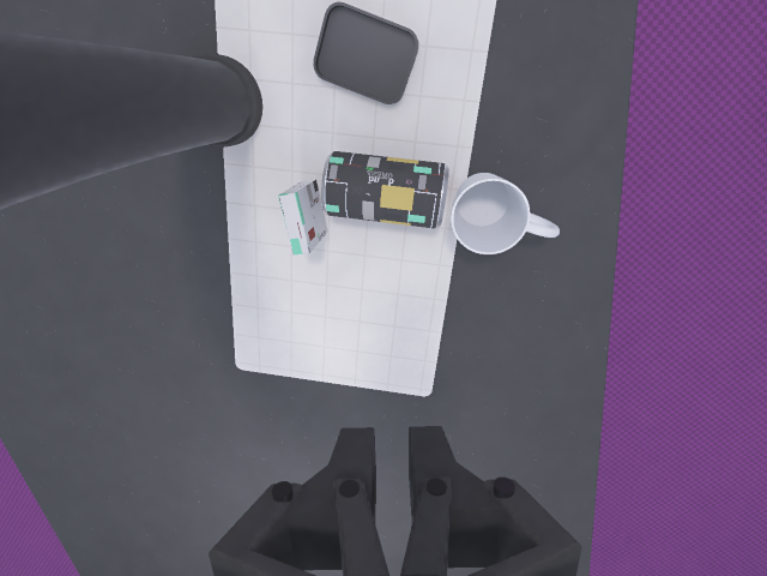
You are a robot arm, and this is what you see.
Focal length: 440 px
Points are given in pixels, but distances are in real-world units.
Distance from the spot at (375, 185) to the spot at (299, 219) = 81 mm
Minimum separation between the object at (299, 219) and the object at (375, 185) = 14 mm
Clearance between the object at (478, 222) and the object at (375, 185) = 8 mm
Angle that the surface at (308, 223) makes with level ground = 89°
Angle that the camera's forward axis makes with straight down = 24°
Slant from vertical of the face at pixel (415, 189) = 71°
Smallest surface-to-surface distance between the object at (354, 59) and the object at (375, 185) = 51 mm
